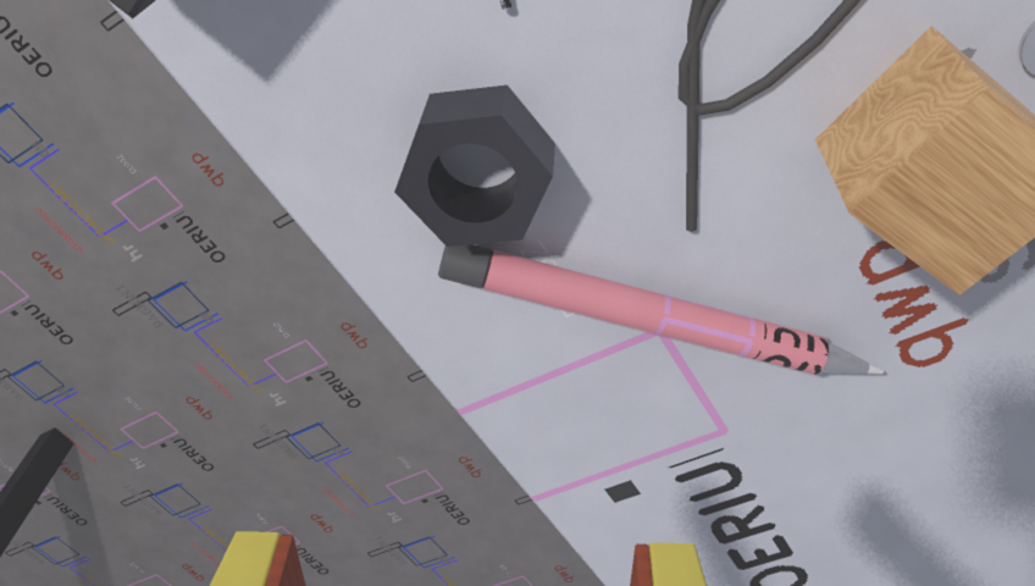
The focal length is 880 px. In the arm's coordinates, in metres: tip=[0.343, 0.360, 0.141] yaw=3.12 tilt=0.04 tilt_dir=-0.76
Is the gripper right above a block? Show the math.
Block: pixel (937, 162)
Spot straight below the gripper: (521, 155)
Offset right in the image: about 0.099 m
Offset up in the image: about 0.012 m
Image right, in the arm's axes = (cos(yaw), sin(yaw)) = (cos(3.12), sin(3.12)) = (-1.000, 0.022)
Image up, in the arm's axes = (-sin(yaw), cos(yaw)) = (-0.022, -1.000)
Move = offset right * image right + offset up * image up = 0.099 * (-1.000, 0.022) + 0.012 * (-0.022, -1.000) = (-0.099, -0.010) m
Goal = tip + move = (0.343, 0.360) + (-0.099, -0.010) = (0.244, 0.350) m
Distance to move = sqrt((-0.099)^2 + (-0.010)^2) = 0.100 m
Lined up (within 0.02 m)? 0.100 >= 0.02, so no
